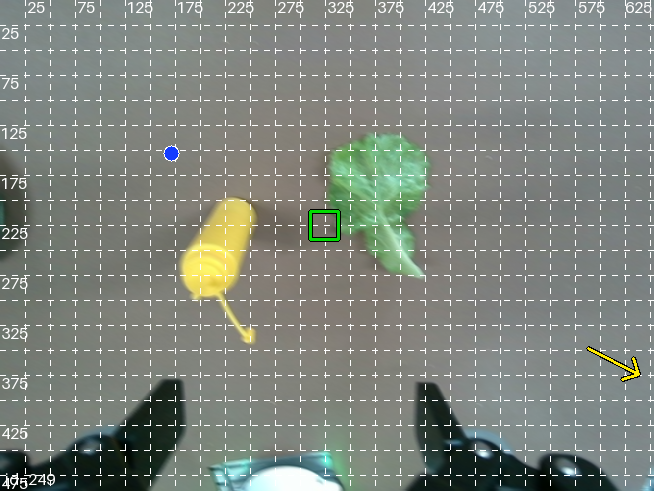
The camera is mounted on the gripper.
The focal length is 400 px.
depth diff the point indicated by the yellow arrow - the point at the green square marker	0.132 m
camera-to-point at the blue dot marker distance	0.425 m
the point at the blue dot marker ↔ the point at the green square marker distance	0.187 m
